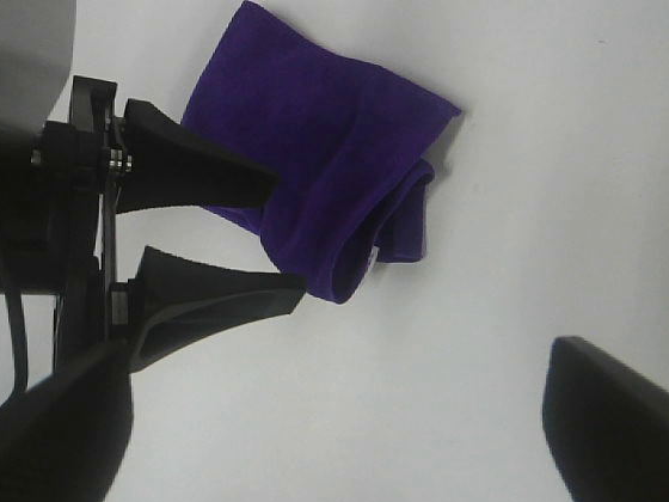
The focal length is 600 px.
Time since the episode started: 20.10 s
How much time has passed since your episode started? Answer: 20.10 s
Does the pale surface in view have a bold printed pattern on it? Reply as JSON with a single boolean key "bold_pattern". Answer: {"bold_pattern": false}
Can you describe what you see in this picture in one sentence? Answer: A crumpled, folded purple-blue cloth lies on a plain pale surface, with the black fingers of my gripper reaching in from the left.
I'm trying to figure out if the towel located at (325, 165) or pixel (56, 187) is closer to the camera. Which? Answer: Closer: pixel (56, 187)
distance from the towel located at (325, 165) to pixel (373, 163), in millimetres? Answer: Around 32 mm.
Is pixel (223, 294) at a shallower depth than pixel (373, 163)? Return a boolean. Answer: true
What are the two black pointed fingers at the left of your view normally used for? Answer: They are used for gripping and picking up objects.
